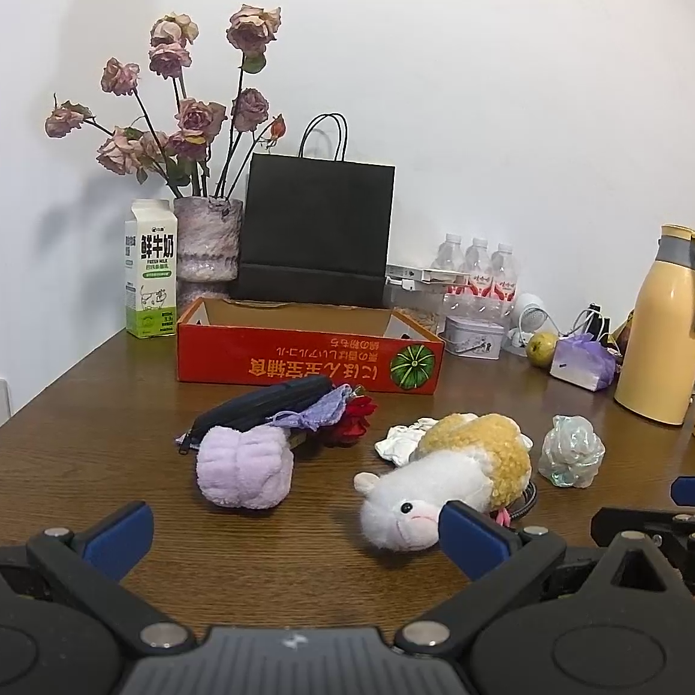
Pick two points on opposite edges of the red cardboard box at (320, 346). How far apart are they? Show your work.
Real size ≈ 32.5 cm
Edge pixels: (178, 339), (443, 353)
Size in the image = √((443 - 178)² + (353 - 339)²) = 265 px
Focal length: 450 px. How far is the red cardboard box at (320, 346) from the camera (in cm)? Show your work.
Distance from the camera = focal length · real size / size in the image = 450 · 32.5 / 265 = 55.2 cm
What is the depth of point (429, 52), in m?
0.707
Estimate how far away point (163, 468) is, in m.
0.342
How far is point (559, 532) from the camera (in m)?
0.286
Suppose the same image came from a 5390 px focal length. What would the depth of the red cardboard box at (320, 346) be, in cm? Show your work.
Distance from the camera = focal length · real size / size in the image = 5390 · 32.5 / 265 = 661.0 cm
